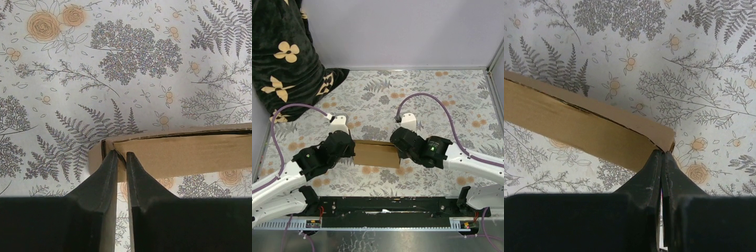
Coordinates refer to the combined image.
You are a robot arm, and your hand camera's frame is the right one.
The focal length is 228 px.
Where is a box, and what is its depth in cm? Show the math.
Position in the image: (543, 116)
Opposite edges: (542, 135), (560, 88)
Size in pixels = √((560 − 542)² + (135 − 88)²) = 50 px
Physical size ≈ 3.9 cm
Distance from the camera = focal length × physical size ÷ size in pixels = 228 × 3.9 ÷ 50 = 17.8 cm
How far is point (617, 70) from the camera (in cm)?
29.4
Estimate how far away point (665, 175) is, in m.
0.10
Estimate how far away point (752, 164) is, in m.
0.29
